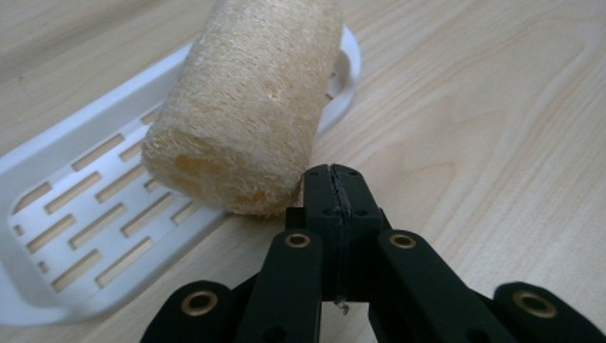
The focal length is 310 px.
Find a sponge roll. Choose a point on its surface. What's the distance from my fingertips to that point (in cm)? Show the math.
Where the fingertips would meet: pixel (329, 192), depth: about 11.4 cm
Sponge roll: pixel (243, 107), depth: about 9.1 cm
Ahead = object depth - fingertip depth = 9.1 - 11.4 = -2.3 cm
Right of the fingertips: about -2.7 cm
Down from the fingertips: about -2.6 cm
Distance = sqrt(ahead^2 + right^2 + down^2) = sqrt((-2.3)^2 + (-2.7)^2 + (-2.6)^2) = 4.4 cm
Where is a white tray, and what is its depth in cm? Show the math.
Pixel: (86, 215)
Edges: (58, 124), (152, 278)
Apparent size = sqrt((152 - 58)^2 + (278 - 124)^2) = 180 px
Real size: about 6.7 cm
Distance = focal length * real size / apparent size = 310 * 6.7 / 180 = 11.5 cm
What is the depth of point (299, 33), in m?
0.10
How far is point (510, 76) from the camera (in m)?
0.16
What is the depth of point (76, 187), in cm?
12.0
